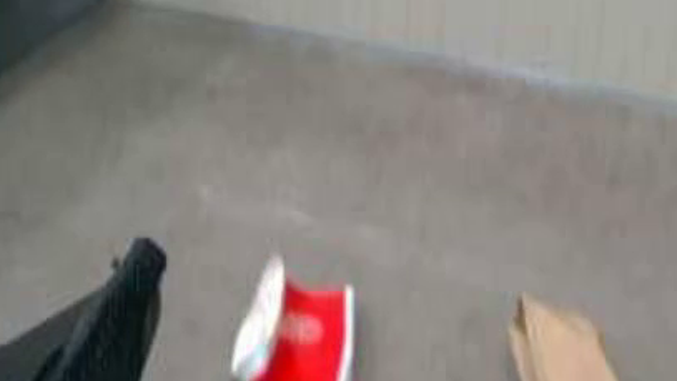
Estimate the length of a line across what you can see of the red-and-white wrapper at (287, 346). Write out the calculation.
True span ≈ 10.0 cm
Edge pixels: (240, 330), (350, 368)
Span in the image = sqrt((350 - 240)^2 + (368 - 330)^2) = 116 px
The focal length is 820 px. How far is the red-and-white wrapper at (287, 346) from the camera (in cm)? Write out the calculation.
Distance from the camera = focal length * true span / span in the image = 820 * 10.0 / 116 = 70.7 cm
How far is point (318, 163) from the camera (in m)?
1.008
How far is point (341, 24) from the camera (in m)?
1.264
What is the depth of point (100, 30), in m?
1.260
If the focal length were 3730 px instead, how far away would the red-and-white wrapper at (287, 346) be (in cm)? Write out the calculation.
Distance from the camera = focal length * true span / span in the image = 3730 * 10.0 / 116 = 321.6 cm
